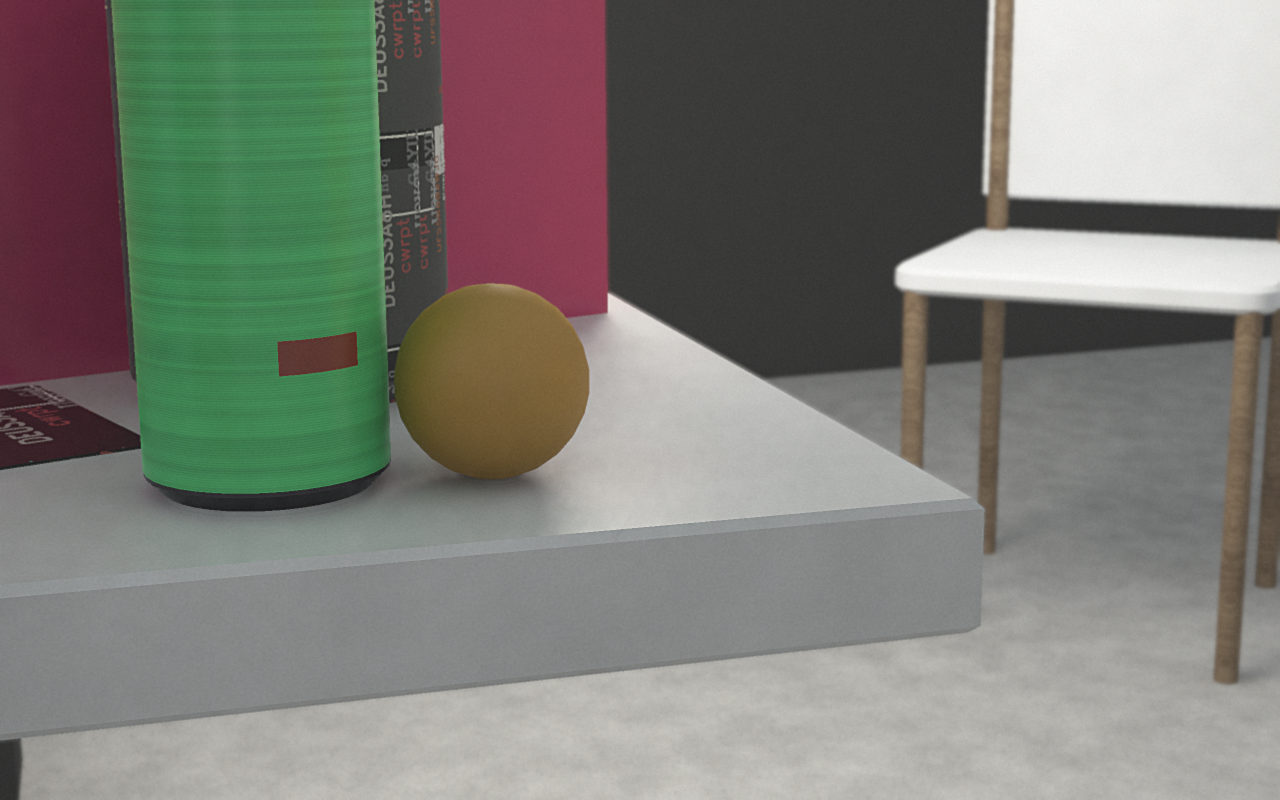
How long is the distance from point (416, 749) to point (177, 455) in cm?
160.6

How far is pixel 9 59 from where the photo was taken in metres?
0.492

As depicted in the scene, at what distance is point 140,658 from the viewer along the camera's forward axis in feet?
1.120

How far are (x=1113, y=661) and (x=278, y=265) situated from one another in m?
1.949

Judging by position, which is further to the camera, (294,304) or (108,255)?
(108,255)

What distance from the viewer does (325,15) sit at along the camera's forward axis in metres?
0.362

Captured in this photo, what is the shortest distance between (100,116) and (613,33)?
10.145 ft

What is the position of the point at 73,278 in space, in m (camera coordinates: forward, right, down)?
(0.512, -0.158, -0.034)

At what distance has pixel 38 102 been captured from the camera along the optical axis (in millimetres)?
498

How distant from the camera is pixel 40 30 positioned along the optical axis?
1.625 ft

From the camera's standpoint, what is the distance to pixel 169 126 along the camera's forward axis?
0.361 meters

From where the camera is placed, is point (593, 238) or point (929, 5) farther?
point (929, 5)

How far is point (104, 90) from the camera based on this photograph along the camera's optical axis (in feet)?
1.666

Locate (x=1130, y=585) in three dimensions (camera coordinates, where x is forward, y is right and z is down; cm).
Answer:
(245.7, 65.7, 24.9)

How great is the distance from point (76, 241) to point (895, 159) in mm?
3387

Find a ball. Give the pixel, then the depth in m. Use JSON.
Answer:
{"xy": [491, 381], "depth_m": 0.381}

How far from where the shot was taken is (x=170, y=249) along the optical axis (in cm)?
36.7

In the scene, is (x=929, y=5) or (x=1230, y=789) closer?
(x=1230, y=789)
